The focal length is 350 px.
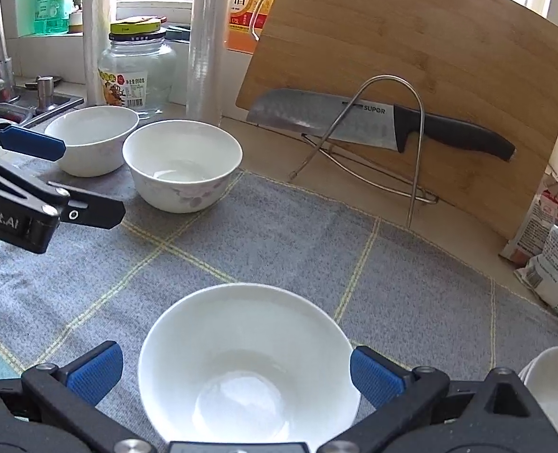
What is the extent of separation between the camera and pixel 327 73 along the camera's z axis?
1.183 ft

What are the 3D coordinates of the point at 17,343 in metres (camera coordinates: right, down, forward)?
(-0.178, 0.077, 0.183)

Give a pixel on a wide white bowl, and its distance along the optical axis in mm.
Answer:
[250, 361], 210 mm

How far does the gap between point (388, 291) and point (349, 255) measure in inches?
1.96

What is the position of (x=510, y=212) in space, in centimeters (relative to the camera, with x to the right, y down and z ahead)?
(23.9, -2.1, 30.8)

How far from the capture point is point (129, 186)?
330 mm

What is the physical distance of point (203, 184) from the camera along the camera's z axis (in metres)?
0.28

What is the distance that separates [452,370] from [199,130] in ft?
1.05

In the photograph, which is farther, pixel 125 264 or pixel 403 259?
pixel 403 259

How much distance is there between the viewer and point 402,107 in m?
0.33

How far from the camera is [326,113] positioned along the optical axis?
36.5cm

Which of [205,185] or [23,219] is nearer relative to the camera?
[23,219]

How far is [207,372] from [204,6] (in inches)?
15.30

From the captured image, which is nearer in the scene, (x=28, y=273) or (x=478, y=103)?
(x=28, y=273)

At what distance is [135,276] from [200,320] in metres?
0.09

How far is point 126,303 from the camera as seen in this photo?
0.23m

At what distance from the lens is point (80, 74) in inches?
22.84

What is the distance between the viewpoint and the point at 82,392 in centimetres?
8.4
